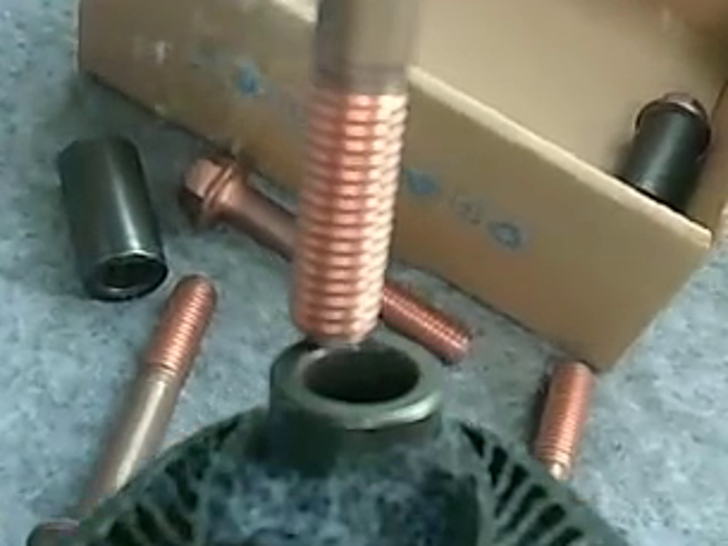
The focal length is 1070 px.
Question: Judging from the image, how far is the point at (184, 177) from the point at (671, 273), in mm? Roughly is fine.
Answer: About 116 millimeters.

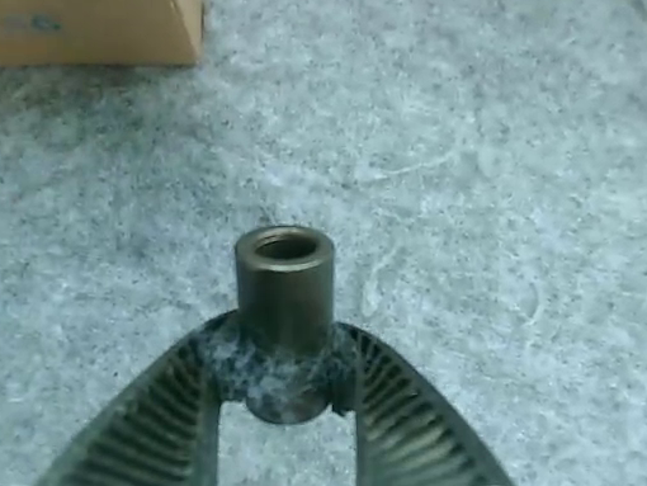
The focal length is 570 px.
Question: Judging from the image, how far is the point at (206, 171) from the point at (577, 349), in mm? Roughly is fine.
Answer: About 124 millimeters.

